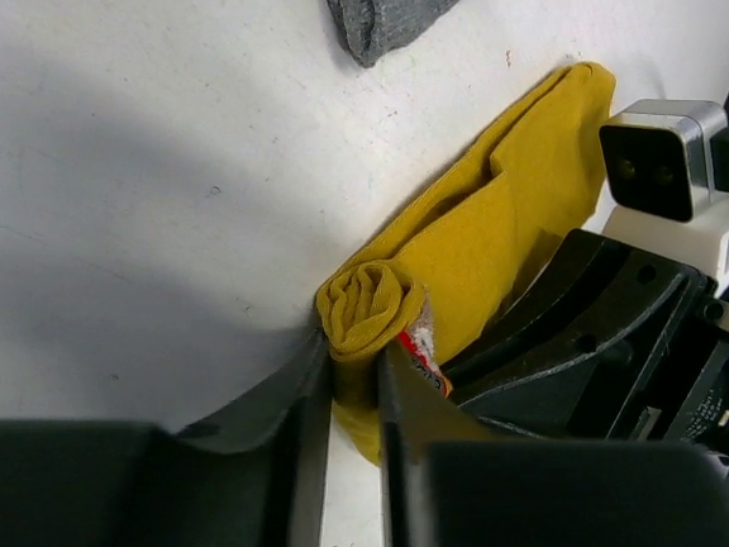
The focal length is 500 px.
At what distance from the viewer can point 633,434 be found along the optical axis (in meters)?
0.18

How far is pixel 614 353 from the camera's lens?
17.4 centimetres

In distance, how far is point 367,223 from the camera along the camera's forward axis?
0.16 metres

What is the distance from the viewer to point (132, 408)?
0.390 feet

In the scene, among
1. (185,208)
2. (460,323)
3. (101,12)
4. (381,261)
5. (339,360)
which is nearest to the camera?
(101,12)

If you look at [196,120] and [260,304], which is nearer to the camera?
[196,120]

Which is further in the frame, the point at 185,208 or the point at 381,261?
the point at 381,261

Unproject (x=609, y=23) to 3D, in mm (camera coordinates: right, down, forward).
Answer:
(115, -117, 229)

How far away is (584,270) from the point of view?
0.648 ft

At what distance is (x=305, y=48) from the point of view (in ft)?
0.40

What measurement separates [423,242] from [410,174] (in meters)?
0.02

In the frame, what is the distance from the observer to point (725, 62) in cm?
38.4

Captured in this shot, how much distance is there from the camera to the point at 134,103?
0.329 feet

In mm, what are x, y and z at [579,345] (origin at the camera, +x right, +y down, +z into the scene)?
(77, 26, 175)

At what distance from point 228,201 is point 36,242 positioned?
41 mm

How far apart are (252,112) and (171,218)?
0.03 metres

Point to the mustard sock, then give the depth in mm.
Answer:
(480, 229), 179 mm

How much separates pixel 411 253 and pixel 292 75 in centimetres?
6.6
